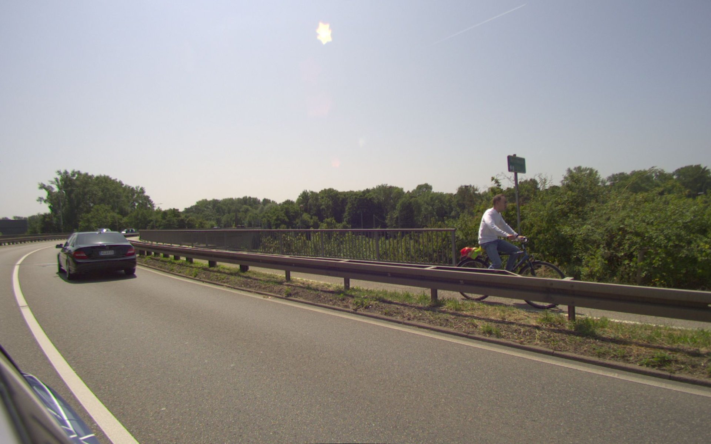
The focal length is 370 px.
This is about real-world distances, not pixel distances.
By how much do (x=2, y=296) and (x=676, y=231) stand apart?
13.8 metres

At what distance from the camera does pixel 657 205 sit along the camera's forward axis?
24.9 ft

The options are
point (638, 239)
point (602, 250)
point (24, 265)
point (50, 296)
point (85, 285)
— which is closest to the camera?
point (602, 250)

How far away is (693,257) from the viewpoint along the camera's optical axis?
19.6ft

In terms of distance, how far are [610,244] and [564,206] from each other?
1196mm

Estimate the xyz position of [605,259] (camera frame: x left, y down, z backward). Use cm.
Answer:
(-455, 67, -658)

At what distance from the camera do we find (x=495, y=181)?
14.0 m

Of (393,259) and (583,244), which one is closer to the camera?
(583,244)

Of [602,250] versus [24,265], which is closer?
[602,250]

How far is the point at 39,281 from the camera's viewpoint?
11.2 meters

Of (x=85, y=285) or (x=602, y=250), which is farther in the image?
(x=85, y=285)

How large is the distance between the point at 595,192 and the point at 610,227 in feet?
4.80

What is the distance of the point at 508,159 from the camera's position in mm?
7590

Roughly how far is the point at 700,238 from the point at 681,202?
124 cm

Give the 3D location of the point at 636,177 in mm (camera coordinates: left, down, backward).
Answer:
(-6236, -917, -8042)

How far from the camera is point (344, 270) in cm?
700

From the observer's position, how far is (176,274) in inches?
460

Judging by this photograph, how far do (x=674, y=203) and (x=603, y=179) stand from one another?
4.39 ft

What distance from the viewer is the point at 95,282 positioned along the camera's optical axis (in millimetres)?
10552

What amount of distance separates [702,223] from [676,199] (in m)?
0.66

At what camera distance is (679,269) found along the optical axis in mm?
6058

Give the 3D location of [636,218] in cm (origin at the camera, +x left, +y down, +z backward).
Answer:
(-530, -3, -683)

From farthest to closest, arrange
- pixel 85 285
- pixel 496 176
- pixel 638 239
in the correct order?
pixel 496 176 → pixel 85 285 → pixel 638 239
